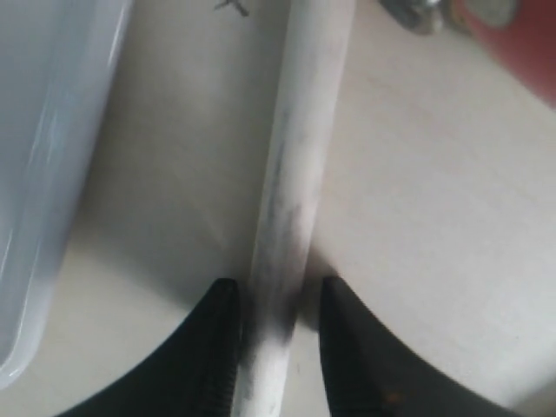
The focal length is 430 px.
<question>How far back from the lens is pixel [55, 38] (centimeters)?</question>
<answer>10.5 cm.</answer>
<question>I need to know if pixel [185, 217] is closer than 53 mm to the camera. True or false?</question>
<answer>False.</answer>
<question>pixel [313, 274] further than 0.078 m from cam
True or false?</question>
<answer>True.</answer>
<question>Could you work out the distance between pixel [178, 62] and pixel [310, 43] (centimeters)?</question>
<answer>Approximately 3.3 cm.</answer>
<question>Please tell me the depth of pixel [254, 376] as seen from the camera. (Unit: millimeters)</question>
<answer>Close to 116 mm.</answer>
